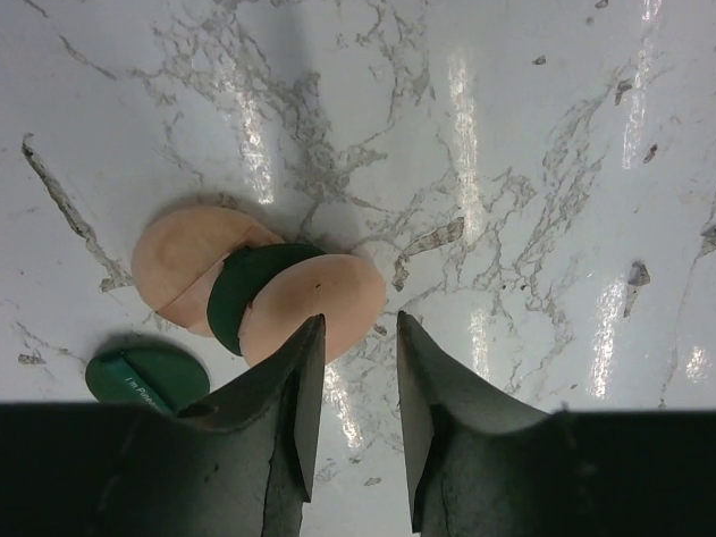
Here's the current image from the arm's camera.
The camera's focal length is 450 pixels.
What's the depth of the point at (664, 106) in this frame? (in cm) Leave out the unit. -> 15.5
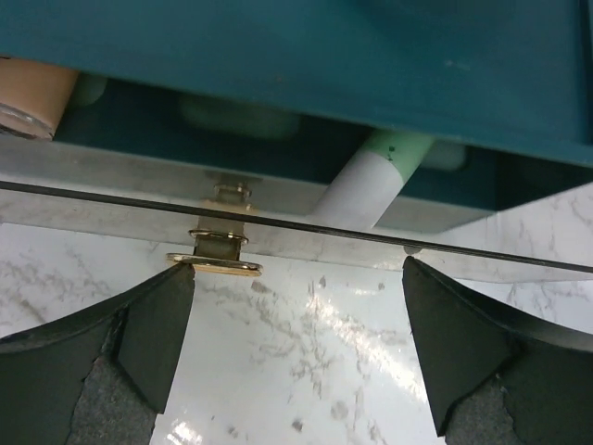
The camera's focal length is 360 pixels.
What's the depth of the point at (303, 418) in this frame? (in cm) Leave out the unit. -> 25.8
